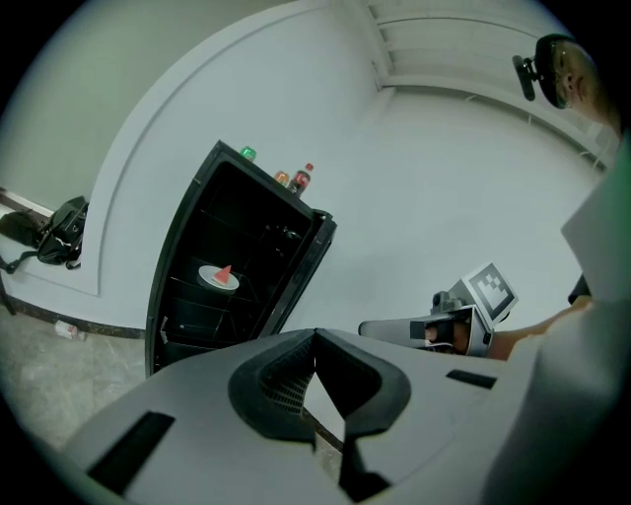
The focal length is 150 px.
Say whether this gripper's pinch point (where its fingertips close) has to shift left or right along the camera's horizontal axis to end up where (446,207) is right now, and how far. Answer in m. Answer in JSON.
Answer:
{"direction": "right", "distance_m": 0.616}

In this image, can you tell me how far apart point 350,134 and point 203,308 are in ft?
4.632

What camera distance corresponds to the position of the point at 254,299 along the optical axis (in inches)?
21.99

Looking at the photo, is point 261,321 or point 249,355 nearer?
point 249,355

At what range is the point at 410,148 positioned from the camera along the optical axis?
2.315 ft

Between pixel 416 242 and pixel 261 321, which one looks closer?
pixel 261 321

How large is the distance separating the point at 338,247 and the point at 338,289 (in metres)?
0.231

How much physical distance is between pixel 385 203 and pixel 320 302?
2.098 feet

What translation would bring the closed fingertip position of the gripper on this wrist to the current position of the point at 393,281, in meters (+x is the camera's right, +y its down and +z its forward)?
(0.353, 0.075, 0.523)

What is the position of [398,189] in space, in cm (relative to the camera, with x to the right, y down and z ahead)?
(44.7, -34.3, 70.1)

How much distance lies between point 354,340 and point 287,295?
0.414 m

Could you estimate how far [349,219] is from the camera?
32.23 inches

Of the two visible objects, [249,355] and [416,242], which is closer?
[249,355]

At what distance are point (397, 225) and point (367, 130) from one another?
2.688ft

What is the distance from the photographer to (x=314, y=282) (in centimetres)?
84.4

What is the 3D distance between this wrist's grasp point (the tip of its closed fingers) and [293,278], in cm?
37.0

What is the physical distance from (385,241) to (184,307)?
104.0cm

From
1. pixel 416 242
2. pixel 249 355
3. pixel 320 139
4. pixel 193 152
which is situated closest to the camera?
pixel 249 355

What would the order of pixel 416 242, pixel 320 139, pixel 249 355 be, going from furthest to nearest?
1. pixel 320 139
2. pixel 416 242
3. pixel 249 355

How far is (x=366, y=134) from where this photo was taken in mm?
895

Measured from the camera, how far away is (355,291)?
719 mm

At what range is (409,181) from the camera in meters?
0.677

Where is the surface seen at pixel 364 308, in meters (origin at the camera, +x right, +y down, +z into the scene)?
(0.237, 0.264, 0.678)

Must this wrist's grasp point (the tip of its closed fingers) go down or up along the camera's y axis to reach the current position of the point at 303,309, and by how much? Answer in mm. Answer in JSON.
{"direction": "down", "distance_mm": 271}

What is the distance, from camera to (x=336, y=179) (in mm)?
946

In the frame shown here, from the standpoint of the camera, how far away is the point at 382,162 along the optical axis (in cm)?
78.3

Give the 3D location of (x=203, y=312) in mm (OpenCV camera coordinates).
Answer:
(-582, 305, 642)
